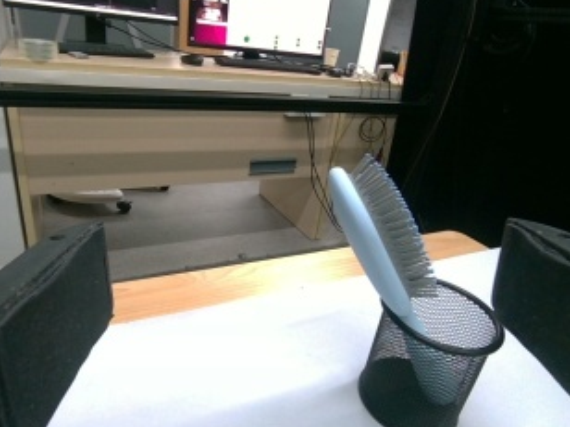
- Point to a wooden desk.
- (173,128)
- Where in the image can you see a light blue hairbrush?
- (376,233)
